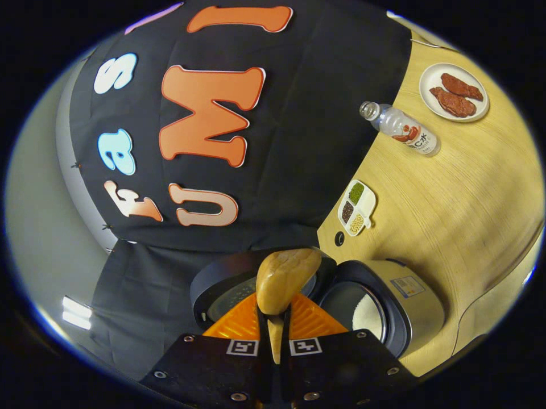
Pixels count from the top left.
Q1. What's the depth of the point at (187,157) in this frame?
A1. 53.4 centimeters

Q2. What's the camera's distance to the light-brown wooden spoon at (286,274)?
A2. 9.6 centimeters

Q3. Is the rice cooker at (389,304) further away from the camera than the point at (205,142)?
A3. no

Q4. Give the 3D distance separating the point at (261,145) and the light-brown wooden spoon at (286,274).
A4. 49.3 centimeters

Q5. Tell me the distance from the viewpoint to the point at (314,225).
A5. 79.2 centimeters

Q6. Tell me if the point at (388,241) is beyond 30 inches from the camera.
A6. no

